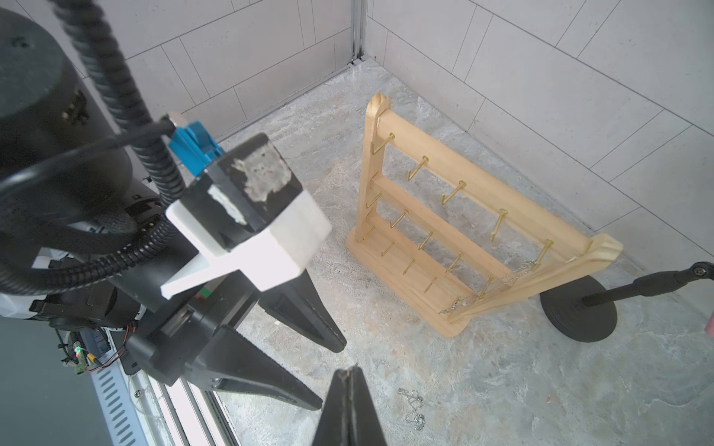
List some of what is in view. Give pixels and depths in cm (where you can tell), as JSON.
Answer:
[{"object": "loose silver chain", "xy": [413, 409]}, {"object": "pale wooden stand", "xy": [463, 167], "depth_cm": 22.0}]

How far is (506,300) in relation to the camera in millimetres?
277

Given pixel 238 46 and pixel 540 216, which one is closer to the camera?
pixel 540 216

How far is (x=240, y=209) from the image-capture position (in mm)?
81

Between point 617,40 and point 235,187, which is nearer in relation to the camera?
point 235,187

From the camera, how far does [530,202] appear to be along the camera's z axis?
203mm

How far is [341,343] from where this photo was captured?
0.574ft

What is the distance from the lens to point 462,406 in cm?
38.8

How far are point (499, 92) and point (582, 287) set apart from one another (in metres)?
0.39

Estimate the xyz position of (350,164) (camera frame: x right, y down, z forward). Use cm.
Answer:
(1.0, -15.4, 57.6)

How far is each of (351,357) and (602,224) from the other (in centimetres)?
55.4

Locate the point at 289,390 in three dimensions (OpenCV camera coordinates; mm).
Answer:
(-34, 88, 153)

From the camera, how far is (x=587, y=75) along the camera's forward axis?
40.4 centimetres

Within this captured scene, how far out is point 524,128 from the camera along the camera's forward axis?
0.52 metres

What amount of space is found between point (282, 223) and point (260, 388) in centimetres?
11.8

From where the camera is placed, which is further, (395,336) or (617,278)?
(617,278)

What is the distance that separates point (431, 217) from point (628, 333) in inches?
17.19

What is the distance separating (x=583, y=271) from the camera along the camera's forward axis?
189mm
